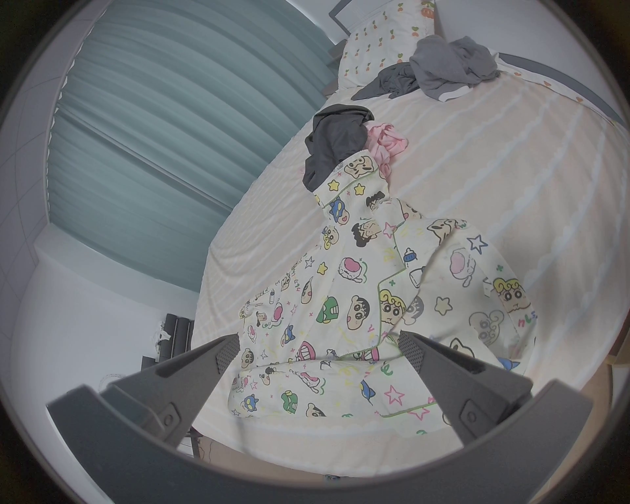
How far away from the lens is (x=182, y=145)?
1.017 m

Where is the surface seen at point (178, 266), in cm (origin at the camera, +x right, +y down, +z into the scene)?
(-176.3, 19.2, 181.6)

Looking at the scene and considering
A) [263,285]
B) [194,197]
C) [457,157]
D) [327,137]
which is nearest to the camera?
[457,157]

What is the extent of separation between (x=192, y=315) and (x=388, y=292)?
2.776 metres

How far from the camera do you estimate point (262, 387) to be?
0.290 metres

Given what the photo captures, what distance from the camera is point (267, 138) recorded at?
47.37 inches

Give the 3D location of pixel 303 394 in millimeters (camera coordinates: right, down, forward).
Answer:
(-19, 240, 234)

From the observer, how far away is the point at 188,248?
1686 millimetres

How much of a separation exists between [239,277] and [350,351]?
54.4 cm

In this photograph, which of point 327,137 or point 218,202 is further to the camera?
point 218,202

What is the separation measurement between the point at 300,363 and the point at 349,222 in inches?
10.43

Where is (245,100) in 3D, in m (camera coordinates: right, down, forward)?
(-0.519, -1.131, 0.949)

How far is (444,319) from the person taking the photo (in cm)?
16.3

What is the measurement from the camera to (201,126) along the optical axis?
97.5 centimetres

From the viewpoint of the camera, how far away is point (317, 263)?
347 mm

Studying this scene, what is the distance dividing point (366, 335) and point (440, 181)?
276 mm

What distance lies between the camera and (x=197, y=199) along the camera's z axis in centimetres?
136.4

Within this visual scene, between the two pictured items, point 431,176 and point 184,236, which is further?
point 184,236

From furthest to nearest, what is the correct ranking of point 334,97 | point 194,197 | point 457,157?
point 194,197 > point 334,97 > point 457,157

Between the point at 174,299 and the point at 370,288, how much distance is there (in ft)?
9.087

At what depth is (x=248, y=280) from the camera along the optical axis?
0.568 m

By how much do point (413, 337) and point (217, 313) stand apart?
806 millimetres

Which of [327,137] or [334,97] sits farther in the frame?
[334,97]
